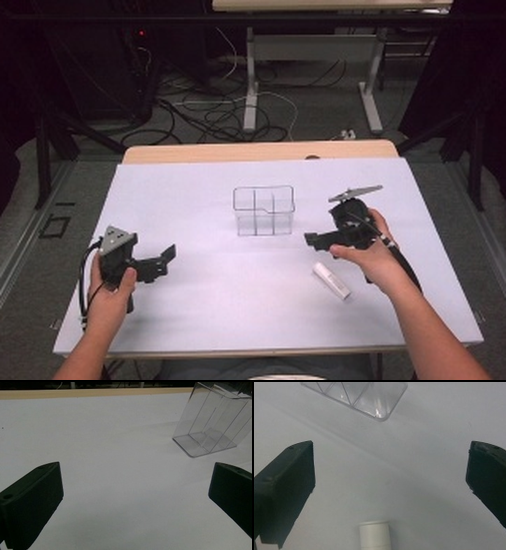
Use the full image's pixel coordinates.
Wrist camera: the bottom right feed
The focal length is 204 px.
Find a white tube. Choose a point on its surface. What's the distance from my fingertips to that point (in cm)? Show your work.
Where the fingertips would meet: pixel (387, 451), depth ≈ 11.2 cm
White tube: pixel (375, 537), depth ≈ 15.6 cm
Ahead = object depth − fingertip depth = 15.6 − 11.2 = 4.4 cm
Right of the fingertips ≈ -0.6 cm
Down from the fingertips ≈ 6.8 cm
Total distance = √(ahead² + right² + down²) = √(4.4² + (-0.6)² + 6.8²) = 8.1 cm
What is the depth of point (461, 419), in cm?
21.0
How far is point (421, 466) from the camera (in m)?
0.196
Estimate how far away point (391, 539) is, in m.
0.174
